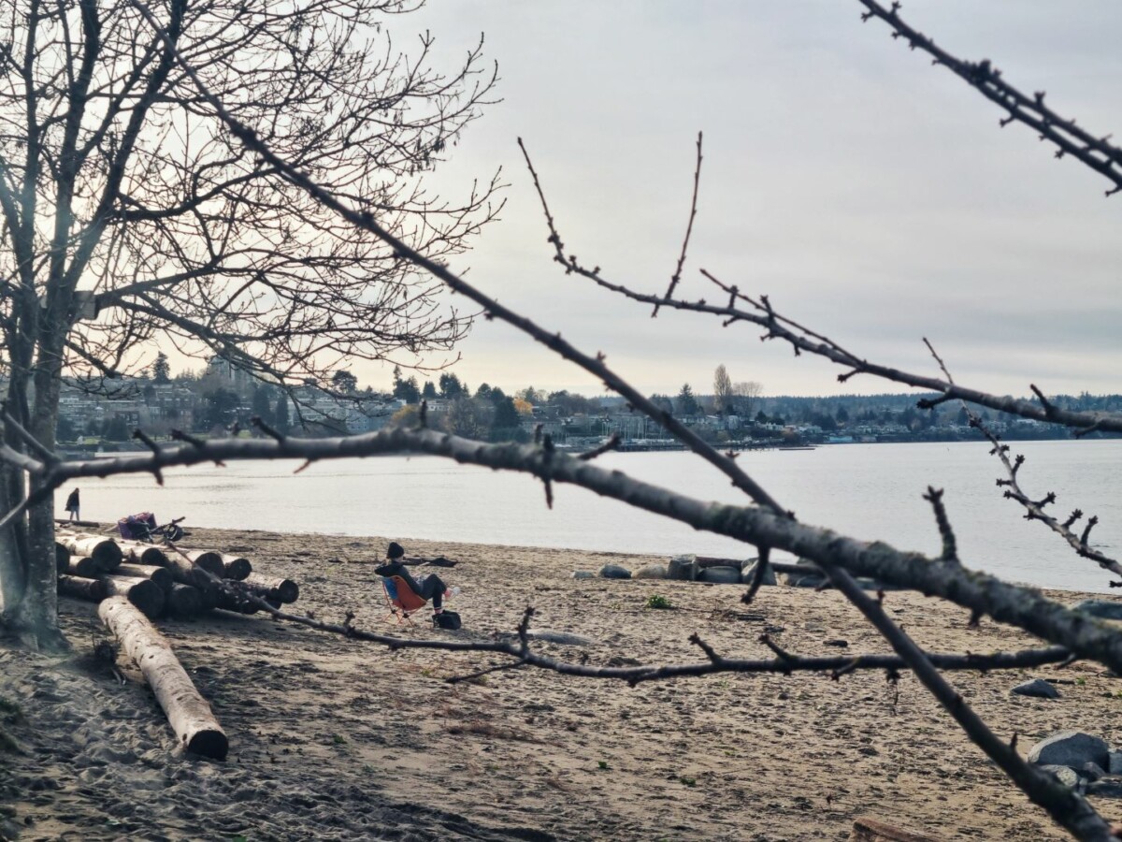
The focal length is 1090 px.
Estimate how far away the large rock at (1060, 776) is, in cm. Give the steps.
Edges: (1042, 765), (1077, 789)
True span ≈ 35.4 cm
Apparent span = sqrt((1077 - 1042)^2 + (789 - 765)^2) = 42 px
Distance = focal length * true span / apparent span = 1090 * 35.4 / 42 = 918.7 cm
